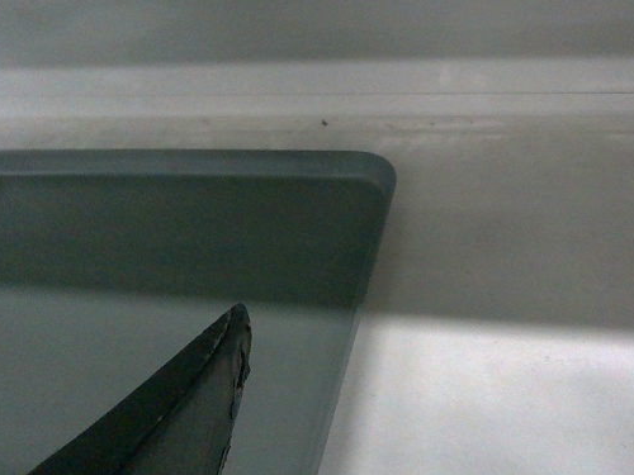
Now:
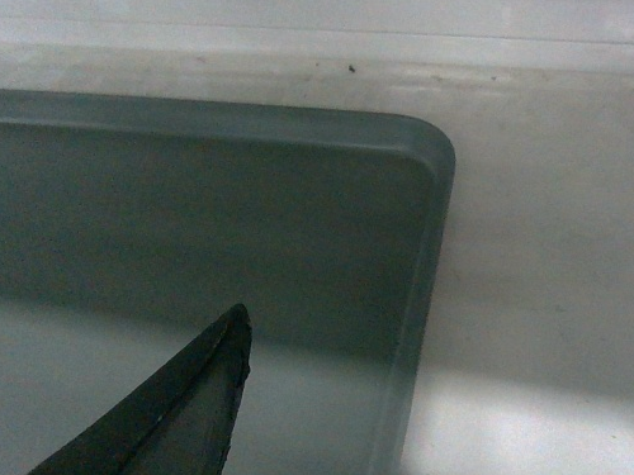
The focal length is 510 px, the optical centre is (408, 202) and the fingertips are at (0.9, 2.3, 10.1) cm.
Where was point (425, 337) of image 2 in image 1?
[368, 293]
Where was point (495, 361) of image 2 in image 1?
[421, 306]
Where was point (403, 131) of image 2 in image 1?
[360, 163]
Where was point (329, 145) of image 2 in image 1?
[304, 176]
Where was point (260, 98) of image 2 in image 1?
[252, 146]
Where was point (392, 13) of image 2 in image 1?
[356, 80]
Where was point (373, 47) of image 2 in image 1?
[341, 106]
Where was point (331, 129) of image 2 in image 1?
[306, 165]
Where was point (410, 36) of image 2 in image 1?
[370, 96]
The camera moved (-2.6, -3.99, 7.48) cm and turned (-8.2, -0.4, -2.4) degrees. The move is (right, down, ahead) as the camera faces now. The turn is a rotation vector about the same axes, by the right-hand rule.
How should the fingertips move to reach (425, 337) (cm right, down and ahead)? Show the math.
Same point in image 1: (368, 293)
Lens distortion: small
Without the rotation = (368, 293) rotated by (8.2, 0.4, 2.4) degrees = (370, 217)
Shift in y = 217 − 337 = -120 px
Pixels from centre = 217 − 202 = 15 px
Depth = (focal length × move down − pixels from centre × move ahead) ÷ shift = (510 × (-3.99) − 15 × 7.48) ÷ (-120) = (-2034.9 − 112.2) ÷ (-120) = -2147.1 ÷ (-120) = 17.9 cm
Right of the camera = (x − centre x) × depth ÷ focal length = (425 − 408) × 17.9 ÷ 510 = 0.6 cm
Down from the camera = (y − centre y) × depth ÷ focal length = (337 − 202) × 17.9 ÷ 510 = 4.7 cm
From the fingertips = (right, down, depth) − fingertips = (0.6, 4.7, 17.9) − (0.9, 2.3, 10.1) = (-0.3, 2.4, 7.8) cm
Between the fingers? no
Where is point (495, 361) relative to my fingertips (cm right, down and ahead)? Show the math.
Same point in image 1: (421, 306)
Lens distortion: small
Without the rotation = (421, 306) rotated by (8.2, 0.4, 2.4) degrees = (422, 232)
Shift in y = 232 − 361 = -129 px
Pixels from centre = 232 − 202 = 30 px
Depth = (focal length × move down − pixels from centre × move ahead) ÷ shift = (510 × (-3.99) − 30 × 7.48) ÷ (-129) = (-2034.9 − 224.4) ÷ (-129) = -2259.3 ÷ (-129) = 17.5 cm
Right of the camera = (x − centre x) × depth ÷ focal length = (495 − 408) × 17.5 ÷ 510 = 3.0 cm
Down from the camera = (y − centre y) × depth ÷ focal length = (361 − 202) × 17.5 ÷ 510 = 5.5 cm
From the fingertips = (right, down, depth) − fingertips = (3.0, 5.5, 17.5) − (0.9, 2.3, 10.1) = (2.1, 3.2, 7.4) cm
Between the fingers? no
